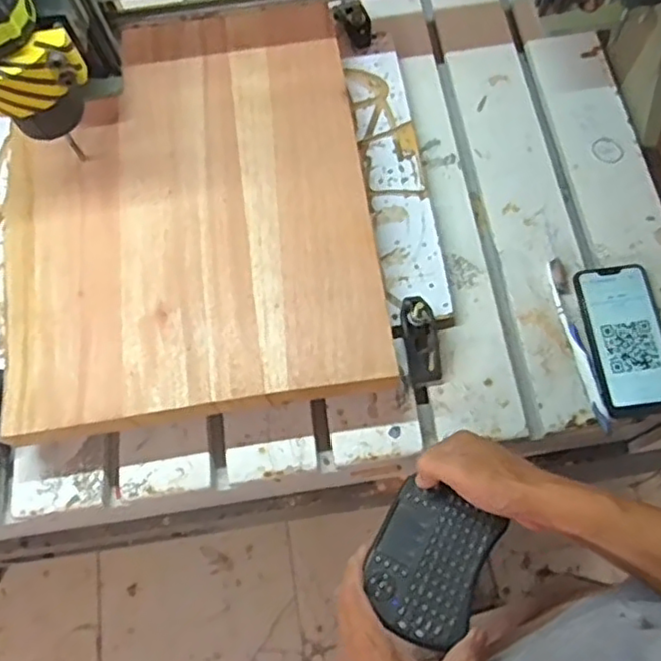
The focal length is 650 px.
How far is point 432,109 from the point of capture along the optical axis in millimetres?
773

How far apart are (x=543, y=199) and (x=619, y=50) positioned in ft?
0.694

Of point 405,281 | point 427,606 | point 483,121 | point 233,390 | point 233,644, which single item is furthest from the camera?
point 233,644

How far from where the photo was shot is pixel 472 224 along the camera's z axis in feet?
2.354

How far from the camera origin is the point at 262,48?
0.740 meters

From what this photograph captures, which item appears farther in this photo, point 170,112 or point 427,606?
point 170,112

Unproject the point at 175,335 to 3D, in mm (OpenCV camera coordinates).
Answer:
(-147, 4, 628)

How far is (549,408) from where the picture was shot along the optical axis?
642mm

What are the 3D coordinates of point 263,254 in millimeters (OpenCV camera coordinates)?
(-66, -76, 649)

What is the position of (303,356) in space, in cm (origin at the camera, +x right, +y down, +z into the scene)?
(-2.4, 2.3, 60.9)

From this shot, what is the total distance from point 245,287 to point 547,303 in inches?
12.28

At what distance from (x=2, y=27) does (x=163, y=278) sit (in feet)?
0.816

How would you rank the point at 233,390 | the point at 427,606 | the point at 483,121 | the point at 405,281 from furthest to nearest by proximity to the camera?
the point at 483,121, the point at 405,281, the point at 233,390, the point at 427,606

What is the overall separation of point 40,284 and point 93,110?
195 millimetres

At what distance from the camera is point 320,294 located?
62.8cm

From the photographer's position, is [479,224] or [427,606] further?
[479,224]

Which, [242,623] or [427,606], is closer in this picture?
[427,606]

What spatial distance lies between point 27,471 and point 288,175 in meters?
0.391

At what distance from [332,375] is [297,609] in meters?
0.895

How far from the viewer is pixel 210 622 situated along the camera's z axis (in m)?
1.346

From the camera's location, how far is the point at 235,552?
53.82 inches

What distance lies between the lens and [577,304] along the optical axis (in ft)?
2.181

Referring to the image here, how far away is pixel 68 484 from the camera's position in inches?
25.51
